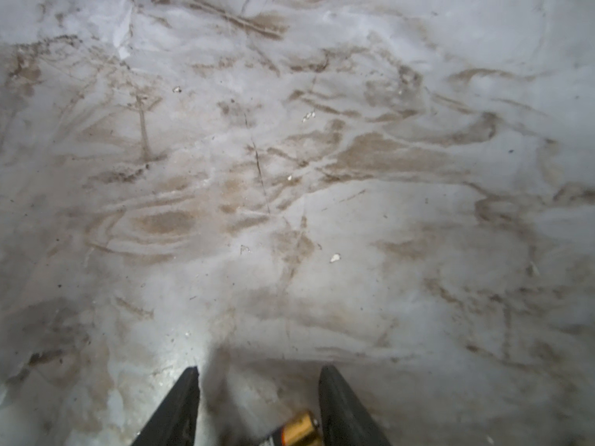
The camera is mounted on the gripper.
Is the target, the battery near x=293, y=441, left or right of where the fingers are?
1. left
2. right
2
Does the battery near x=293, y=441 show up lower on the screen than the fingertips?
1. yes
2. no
1
